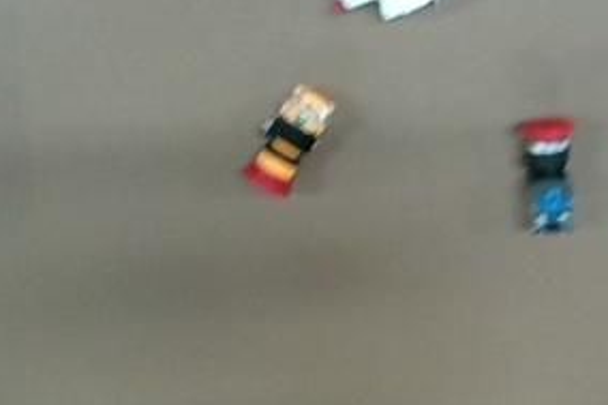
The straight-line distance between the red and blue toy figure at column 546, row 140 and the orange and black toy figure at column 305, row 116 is 17 cm.
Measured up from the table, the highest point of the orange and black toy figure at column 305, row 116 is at 3 cm.
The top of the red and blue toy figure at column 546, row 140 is 4 cm above the table.
